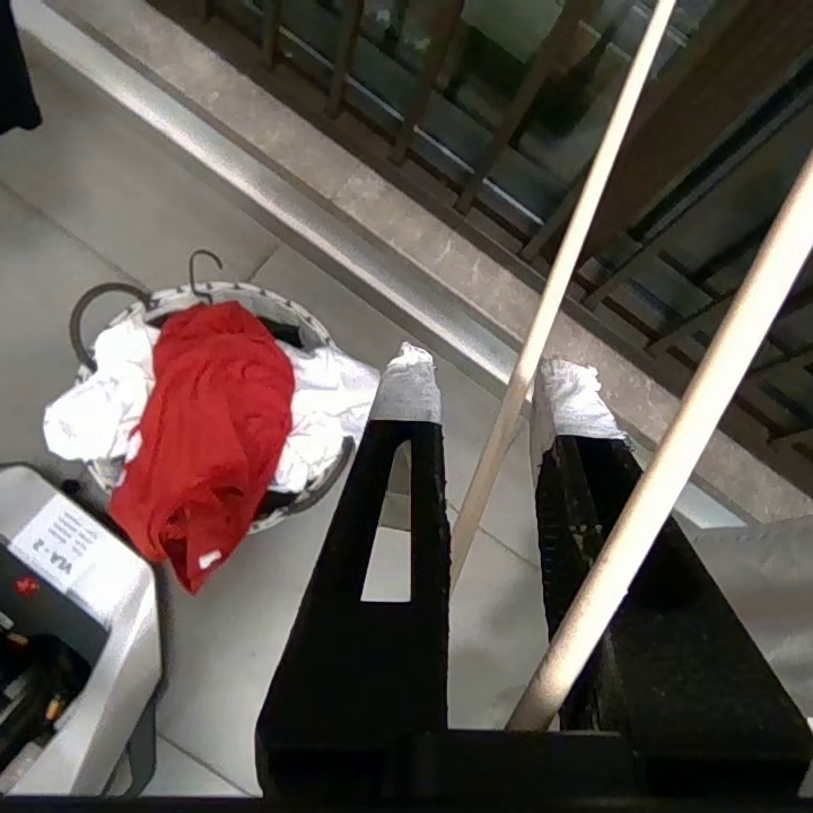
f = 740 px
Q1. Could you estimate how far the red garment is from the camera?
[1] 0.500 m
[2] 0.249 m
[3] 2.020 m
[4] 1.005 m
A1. [4]

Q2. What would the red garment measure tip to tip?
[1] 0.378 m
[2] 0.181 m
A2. [1]

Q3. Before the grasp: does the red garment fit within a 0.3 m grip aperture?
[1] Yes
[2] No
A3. [1]

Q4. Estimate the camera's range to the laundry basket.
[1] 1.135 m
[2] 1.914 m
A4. [1]

